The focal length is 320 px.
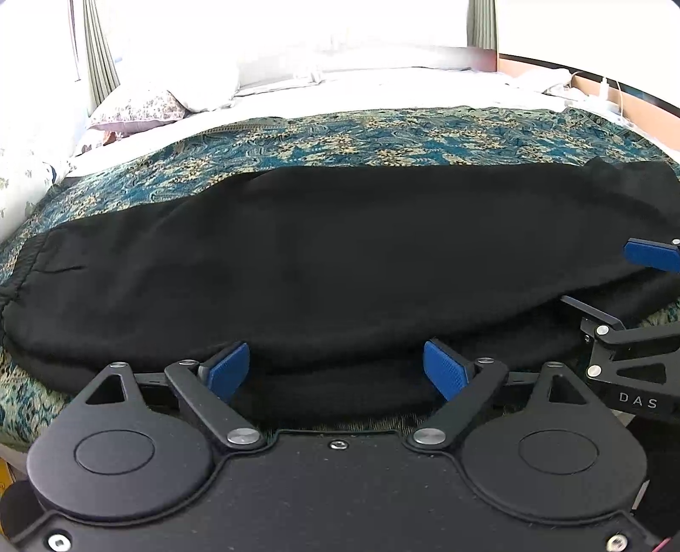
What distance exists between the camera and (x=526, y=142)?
43.6cm

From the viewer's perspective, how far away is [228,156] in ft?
1.548

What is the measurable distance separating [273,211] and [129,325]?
0.153m

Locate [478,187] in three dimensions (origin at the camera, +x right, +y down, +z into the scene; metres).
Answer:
(0.142, -0.083, 0.295)

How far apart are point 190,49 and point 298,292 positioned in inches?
71.83

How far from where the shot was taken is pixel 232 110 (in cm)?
88.9

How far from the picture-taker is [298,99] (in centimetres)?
87.1

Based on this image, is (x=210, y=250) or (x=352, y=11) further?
(x=352, y=11)

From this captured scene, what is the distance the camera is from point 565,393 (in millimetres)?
73

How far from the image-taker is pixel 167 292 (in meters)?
0.206

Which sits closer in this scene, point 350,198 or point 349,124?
point 350,198

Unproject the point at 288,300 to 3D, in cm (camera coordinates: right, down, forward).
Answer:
(-3.2, 2.1, 19.8)

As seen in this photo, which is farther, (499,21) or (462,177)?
(499,21)

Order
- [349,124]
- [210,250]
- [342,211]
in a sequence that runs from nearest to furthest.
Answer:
[210,250] → [342,211] → [349,124]

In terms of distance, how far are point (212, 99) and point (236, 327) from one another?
3.590ft

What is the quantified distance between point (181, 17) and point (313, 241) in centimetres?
185.1

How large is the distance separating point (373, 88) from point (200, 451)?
1111 millimetres

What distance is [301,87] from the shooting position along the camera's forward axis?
111.1 centimetres

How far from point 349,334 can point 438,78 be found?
1297 mm

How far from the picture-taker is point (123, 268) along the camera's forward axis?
0.752ft

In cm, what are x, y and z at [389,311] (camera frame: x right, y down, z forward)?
(2.9, 2.6, 18.5)

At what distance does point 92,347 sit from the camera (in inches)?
6.44

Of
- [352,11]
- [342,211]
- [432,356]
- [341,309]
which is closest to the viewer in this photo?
[432,356]
